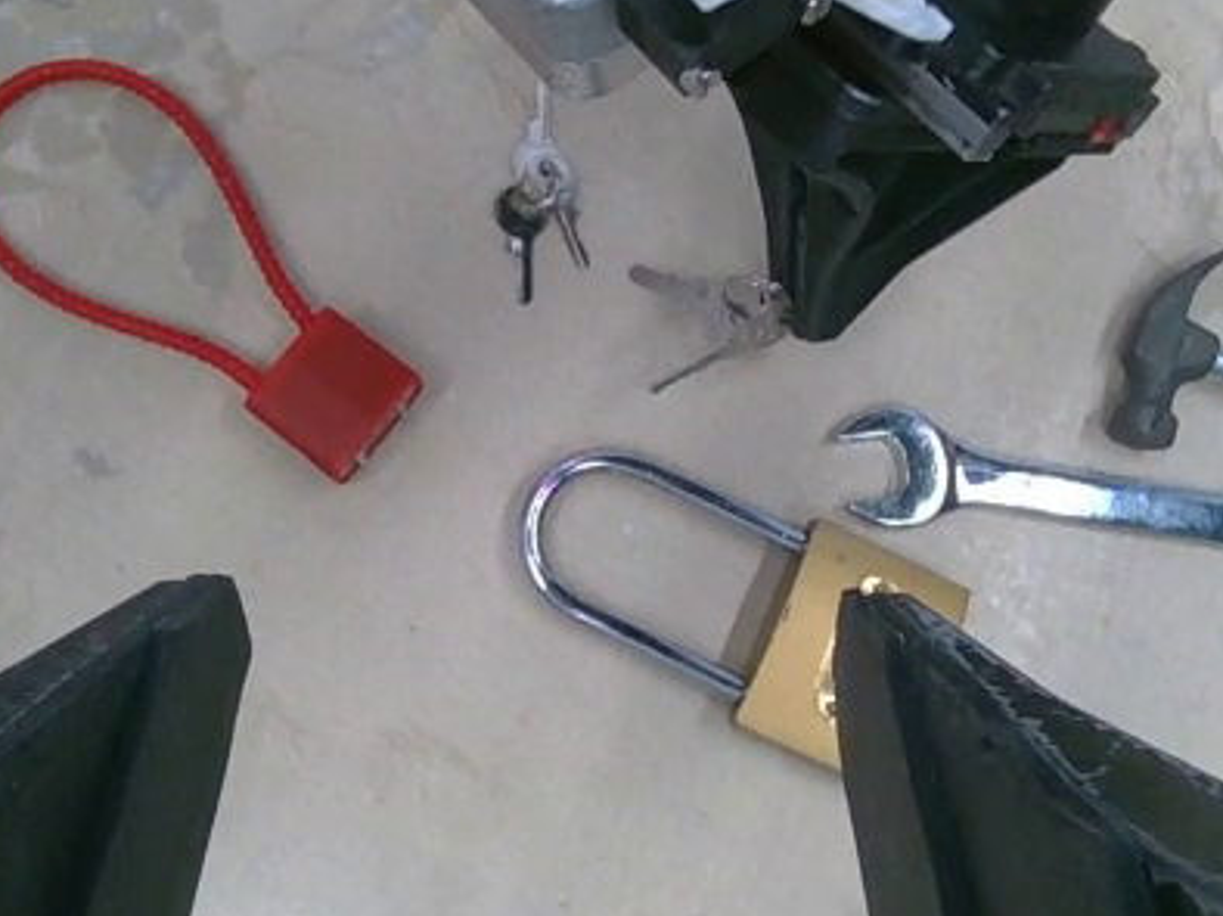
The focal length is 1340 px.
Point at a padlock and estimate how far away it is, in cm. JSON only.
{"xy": [780, 697], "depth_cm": 33.1}
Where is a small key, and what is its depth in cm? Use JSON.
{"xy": [513, 215], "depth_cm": 36.2}
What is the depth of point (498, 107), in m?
0.370
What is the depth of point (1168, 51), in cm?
40.3
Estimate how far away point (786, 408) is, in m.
0.362
